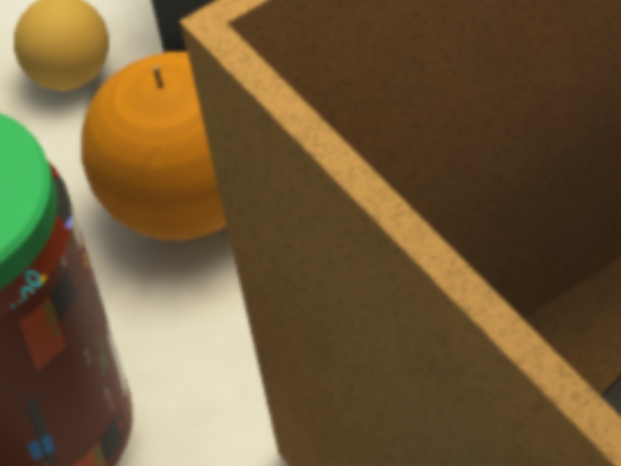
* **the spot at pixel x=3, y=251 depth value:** 678mm
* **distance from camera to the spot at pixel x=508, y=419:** 554mm
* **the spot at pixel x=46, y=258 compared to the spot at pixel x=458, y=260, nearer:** The spot at pixel x=458, y=260
